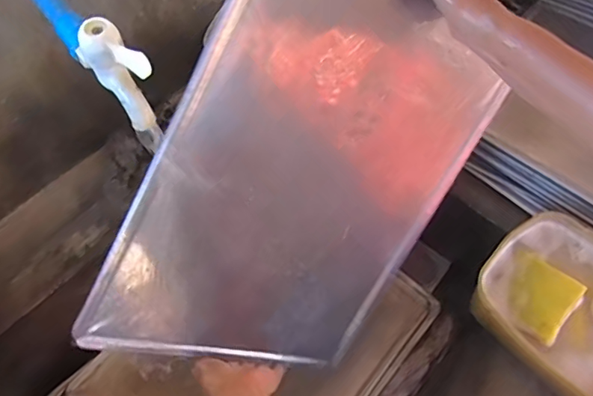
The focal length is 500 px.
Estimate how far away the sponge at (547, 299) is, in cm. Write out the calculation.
Opposite edges: (517, 259), (582, 302)
Real span ≈ 8.8 cm
Span in pixels = √((582 - 517)² + (302 - 259)²) = 78 px
Distance = focal length · real span / span in pixels = 500 · 8.8 / 78 = 56.4 cm
